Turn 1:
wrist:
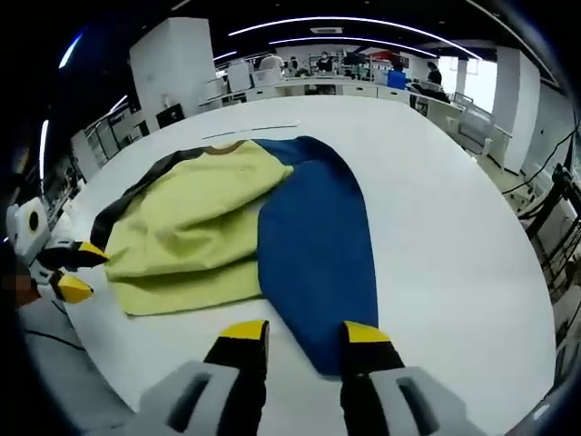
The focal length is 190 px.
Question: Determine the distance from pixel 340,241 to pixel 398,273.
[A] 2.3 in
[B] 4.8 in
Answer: [A]

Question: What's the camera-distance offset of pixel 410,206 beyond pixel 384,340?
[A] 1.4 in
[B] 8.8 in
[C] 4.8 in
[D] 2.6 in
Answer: [C]

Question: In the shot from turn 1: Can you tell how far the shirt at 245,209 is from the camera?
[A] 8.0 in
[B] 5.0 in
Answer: [A]

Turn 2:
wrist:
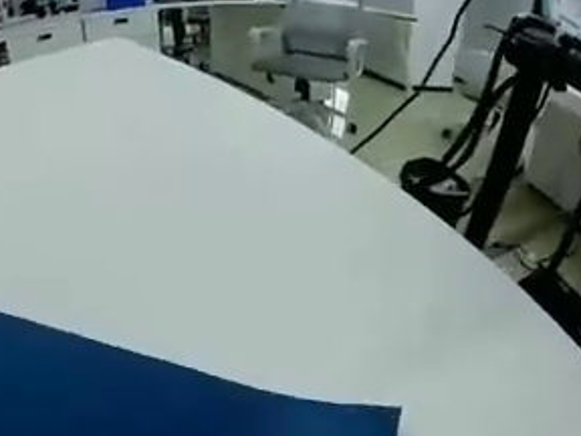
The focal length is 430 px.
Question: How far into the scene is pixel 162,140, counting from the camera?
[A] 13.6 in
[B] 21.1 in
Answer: [A]

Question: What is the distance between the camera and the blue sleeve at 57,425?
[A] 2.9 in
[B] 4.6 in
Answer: [B]

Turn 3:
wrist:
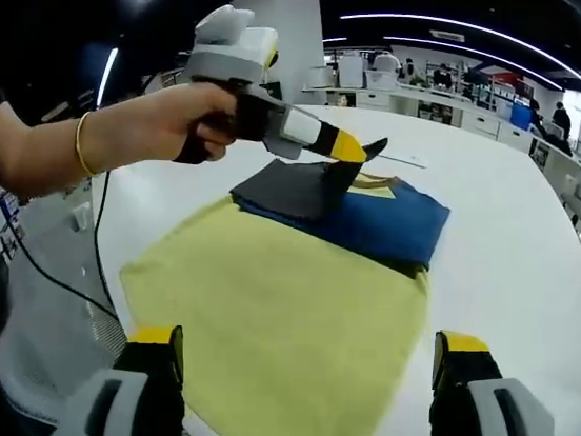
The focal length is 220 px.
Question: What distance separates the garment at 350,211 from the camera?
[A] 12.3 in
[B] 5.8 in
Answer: [A]

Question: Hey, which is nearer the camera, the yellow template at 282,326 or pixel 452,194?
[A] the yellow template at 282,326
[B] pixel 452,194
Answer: [A]

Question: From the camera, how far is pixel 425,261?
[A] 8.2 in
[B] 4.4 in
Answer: [A]

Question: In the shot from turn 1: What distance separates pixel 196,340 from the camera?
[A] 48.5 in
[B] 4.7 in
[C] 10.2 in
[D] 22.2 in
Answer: [B]

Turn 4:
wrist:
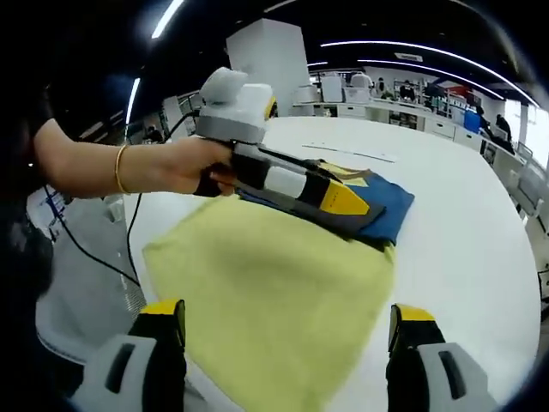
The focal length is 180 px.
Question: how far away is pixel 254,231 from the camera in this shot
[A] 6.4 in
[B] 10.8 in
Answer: [B]

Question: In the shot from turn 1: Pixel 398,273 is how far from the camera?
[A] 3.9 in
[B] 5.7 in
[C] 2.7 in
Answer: [B]

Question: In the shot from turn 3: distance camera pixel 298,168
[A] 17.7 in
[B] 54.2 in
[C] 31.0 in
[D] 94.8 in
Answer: [A]

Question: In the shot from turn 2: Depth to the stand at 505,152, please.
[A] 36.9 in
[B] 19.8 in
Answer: [B]

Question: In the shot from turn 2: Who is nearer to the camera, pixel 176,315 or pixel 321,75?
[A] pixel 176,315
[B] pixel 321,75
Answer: [A]

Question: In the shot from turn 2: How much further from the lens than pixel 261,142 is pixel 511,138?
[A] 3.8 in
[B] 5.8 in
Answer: [B]

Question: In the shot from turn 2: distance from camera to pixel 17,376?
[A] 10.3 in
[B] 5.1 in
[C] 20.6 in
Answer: [B]

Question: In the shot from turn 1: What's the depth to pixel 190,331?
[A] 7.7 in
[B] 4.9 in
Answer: [B]

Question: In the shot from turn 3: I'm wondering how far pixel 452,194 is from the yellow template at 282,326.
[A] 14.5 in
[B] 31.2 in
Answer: [A]

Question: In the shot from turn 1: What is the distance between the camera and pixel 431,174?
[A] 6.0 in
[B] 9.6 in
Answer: [B]

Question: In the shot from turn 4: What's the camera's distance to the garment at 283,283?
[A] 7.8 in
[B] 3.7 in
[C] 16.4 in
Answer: [A]

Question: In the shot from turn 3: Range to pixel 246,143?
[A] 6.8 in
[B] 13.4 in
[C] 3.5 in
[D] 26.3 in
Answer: [D]

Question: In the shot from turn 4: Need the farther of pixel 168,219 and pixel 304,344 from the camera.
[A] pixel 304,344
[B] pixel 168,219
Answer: [B]

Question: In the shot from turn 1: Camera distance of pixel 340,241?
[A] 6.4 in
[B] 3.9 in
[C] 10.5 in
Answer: [A]

